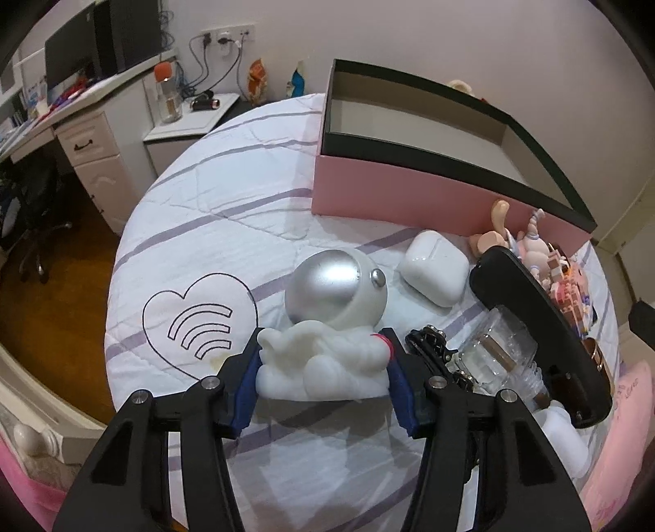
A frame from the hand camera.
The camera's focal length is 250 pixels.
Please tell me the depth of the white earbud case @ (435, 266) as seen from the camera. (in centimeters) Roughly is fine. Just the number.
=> 13
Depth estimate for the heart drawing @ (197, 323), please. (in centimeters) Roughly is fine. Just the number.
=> 11
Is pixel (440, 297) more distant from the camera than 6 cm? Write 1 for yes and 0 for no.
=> 1
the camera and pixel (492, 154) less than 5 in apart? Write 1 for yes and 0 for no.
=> 0
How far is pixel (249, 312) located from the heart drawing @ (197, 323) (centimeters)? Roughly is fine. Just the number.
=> 3
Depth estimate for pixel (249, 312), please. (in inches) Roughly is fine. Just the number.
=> 5
